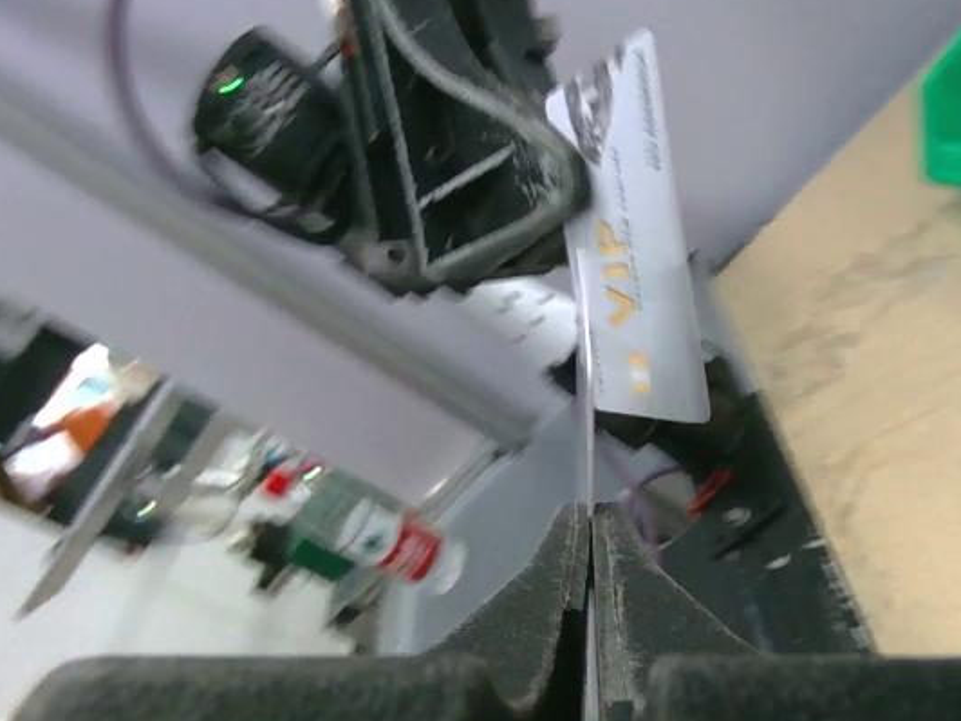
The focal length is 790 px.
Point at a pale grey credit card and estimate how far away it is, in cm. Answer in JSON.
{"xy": [625, 239], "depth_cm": 19.6}
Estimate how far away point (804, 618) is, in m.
0.470
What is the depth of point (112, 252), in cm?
89.7
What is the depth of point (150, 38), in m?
0.679
